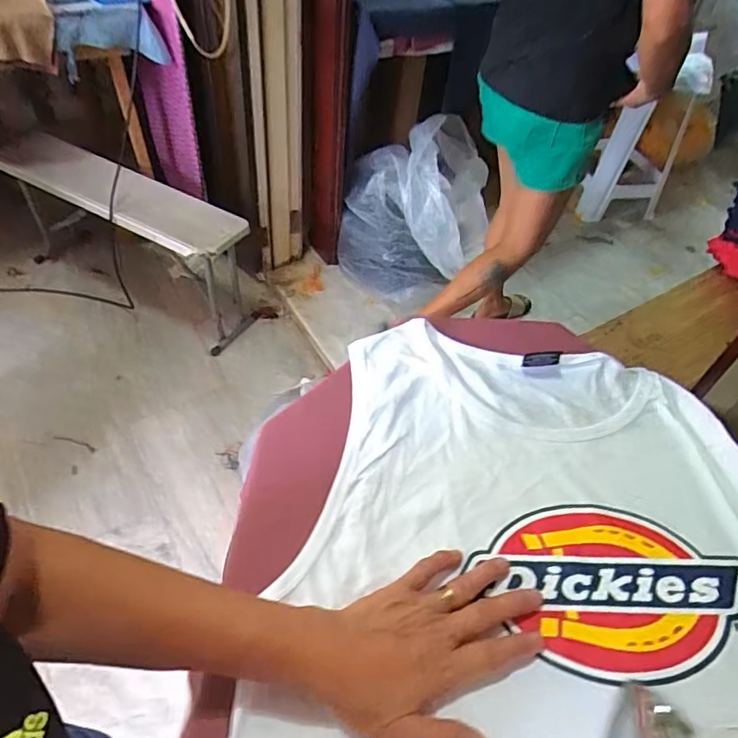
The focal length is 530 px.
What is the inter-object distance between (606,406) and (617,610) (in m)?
0.200

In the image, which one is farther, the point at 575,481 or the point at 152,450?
the point at 152,450

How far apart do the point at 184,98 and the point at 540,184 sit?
1014 mm

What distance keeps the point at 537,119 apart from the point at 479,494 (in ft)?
3.411

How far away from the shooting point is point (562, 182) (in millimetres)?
1277

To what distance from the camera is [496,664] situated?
0.367 meters

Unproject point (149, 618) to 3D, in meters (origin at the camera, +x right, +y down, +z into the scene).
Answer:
(-0.138, 0.157, 0.331)

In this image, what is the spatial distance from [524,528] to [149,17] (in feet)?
4.915

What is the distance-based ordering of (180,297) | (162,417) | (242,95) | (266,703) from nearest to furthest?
(266,703)
(242,95)
(162,417)
(180,297)

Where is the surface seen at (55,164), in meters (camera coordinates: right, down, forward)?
(-0.892, -0.582, 1.500)

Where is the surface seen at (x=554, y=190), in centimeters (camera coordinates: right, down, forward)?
(44.9, -43.3, 127.8)

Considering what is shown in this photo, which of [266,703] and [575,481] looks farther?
[575,481]

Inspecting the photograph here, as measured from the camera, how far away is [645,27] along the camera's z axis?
940 millimetres

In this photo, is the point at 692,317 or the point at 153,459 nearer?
the point at 692,317

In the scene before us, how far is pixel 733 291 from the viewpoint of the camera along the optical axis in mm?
1178

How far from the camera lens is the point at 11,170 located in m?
1.517

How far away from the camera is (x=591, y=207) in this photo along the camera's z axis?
2.303 metres

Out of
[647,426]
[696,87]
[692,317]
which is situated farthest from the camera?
[696,87]

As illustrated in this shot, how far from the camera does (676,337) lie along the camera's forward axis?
1.052 m

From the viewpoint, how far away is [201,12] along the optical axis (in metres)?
1.220

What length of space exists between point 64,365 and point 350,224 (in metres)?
0.946

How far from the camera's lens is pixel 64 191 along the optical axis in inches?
56.84

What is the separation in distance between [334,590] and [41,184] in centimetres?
155.8
